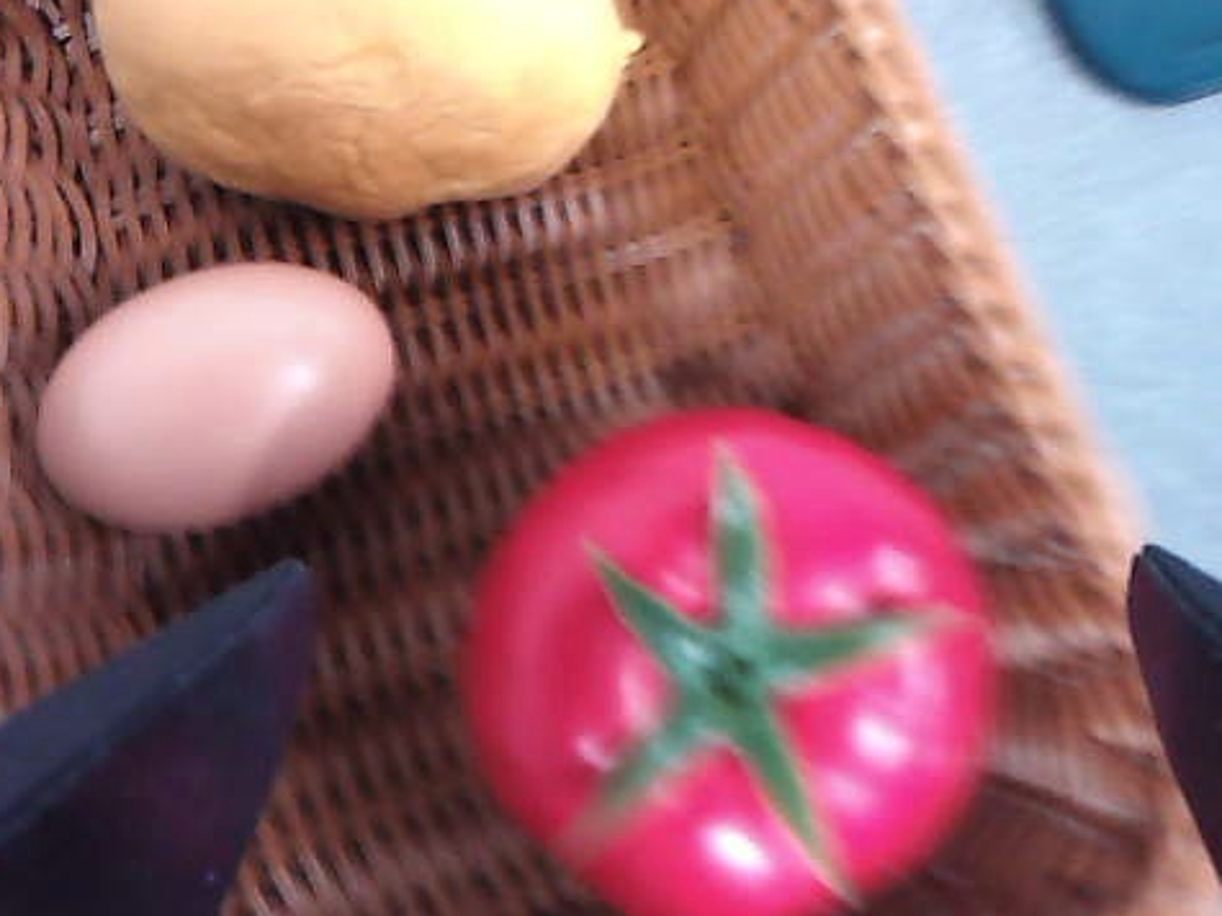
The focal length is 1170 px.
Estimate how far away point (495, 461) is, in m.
0.24
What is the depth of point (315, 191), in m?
0.22
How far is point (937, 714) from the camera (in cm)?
16.8
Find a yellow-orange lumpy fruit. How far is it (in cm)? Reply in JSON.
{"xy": [356, 29], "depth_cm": 20.1}
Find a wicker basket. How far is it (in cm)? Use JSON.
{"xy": [860, 178], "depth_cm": 22.2}
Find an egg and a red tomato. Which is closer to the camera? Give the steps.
Egg: at (217, 394), depth ≈ 20.0 cm
Red tomato: at (731, 670), depth ≈ 16.4 cm
Depths: 16.4 < 20.0
Answer: red tomato
